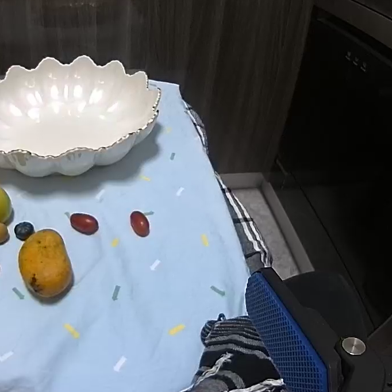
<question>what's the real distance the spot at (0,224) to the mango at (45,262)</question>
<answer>8.8 centimetres</answer>
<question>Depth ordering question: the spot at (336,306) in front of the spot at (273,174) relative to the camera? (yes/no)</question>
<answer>yes</answer>
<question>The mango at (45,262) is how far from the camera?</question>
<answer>29.4 centimetres</answer>
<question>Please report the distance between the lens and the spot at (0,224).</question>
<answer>33.5 centimetres</answer>
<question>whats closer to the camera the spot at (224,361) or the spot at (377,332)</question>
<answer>the spot at (224,361)</answer>
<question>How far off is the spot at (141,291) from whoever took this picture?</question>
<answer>32.6 centimetres</answer>
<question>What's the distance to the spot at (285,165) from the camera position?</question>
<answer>102.9 centimetres</answer>
